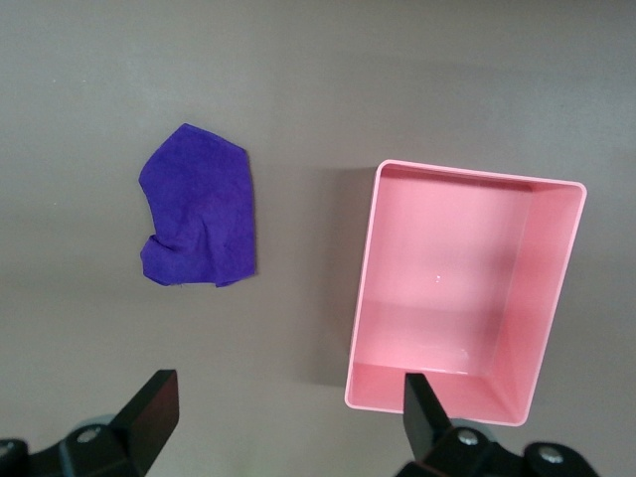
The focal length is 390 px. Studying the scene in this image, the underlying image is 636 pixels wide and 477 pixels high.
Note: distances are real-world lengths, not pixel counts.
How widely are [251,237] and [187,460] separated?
1.360ft

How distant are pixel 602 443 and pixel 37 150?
979 millimetres

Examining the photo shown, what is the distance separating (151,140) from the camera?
1.755 ft

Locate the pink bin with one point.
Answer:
(363, 299)

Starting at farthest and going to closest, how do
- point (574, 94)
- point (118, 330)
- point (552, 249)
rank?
point (118, 330)
point (574, 94)
point (552, 249)

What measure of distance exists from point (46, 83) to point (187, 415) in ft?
1.769

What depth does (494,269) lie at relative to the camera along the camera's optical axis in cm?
56.0

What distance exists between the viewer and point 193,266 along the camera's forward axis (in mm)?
549

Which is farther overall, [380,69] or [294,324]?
[294,324]

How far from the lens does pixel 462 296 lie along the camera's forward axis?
57.0cm

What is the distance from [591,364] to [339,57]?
593 mm

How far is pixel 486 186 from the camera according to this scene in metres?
0.534

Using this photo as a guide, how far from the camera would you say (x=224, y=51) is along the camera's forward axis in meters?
0.506

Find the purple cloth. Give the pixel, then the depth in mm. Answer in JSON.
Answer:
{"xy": [198, 207], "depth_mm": 538}

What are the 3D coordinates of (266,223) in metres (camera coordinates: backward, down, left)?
(-0.557, -0.024, 0.078)

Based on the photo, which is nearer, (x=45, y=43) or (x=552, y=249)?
(x=552, y=249)

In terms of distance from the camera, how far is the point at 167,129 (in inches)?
20.90

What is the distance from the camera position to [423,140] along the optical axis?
523 mm

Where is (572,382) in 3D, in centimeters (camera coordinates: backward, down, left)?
(-59.8, 22.3, -39.6)
